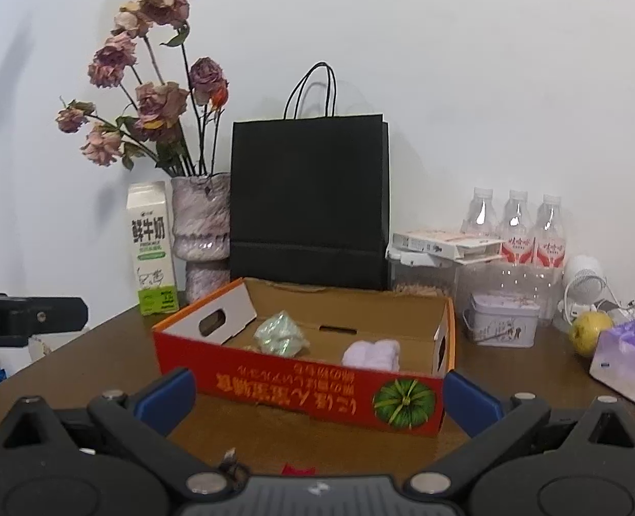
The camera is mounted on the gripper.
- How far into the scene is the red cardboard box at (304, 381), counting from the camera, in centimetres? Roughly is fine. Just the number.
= 35
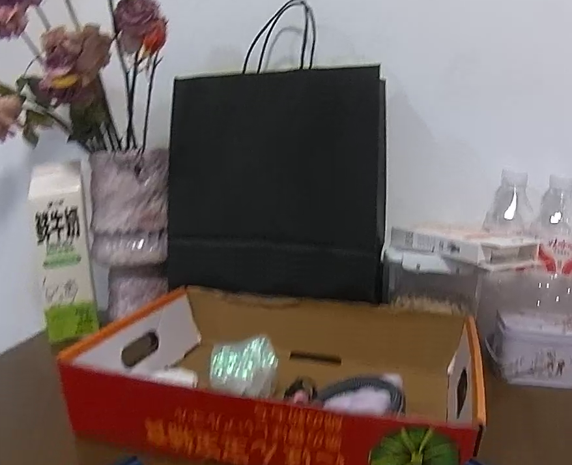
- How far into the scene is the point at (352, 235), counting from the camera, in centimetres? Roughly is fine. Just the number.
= 52
